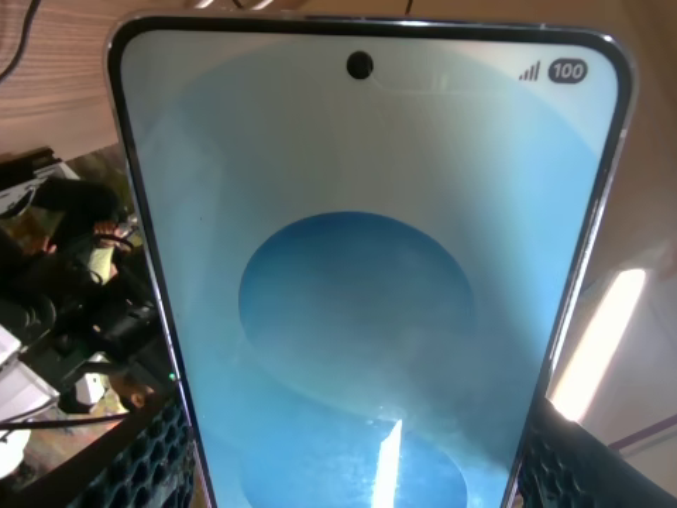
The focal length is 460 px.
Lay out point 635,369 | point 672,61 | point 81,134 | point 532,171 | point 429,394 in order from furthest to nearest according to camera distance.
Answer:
point 635,369
point 672,61
point 81,134
point 429,394
point 532,171

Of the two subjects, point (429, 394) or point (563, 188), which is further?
point (429, 394)

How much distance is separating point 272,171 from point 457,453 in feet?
0.219

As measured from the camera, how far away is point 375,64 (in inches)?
2.42

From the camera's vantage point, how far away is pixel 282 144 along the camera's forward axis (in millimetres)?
67

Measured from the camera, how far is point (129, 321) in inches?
18.05

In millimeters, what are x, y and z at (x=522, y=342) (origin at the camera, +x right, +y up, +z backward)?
(32, -15, -77)

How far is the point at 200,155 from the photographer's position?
70mm

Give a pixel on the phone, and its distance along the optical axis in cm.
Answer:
(370,268), 7.5 cm

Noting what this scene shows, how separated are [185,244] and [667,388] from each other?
2885 millimetres

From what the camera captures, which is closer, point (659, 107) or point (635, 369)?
point (659, 107)

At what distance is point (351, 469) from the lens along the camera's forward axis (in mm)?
97

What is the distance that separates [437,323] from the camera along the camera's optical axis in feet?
0.257

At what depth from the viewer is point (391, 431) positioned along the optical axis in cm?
9.1

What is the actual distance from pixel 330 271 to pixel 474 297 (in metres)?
0.024

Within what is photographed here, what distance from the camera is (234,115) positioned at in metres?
0.066

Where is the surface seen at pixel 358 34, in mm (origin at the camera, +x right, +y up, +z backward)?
(3, 29, -61)

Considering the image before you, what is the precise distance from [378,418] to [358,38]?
0.068m
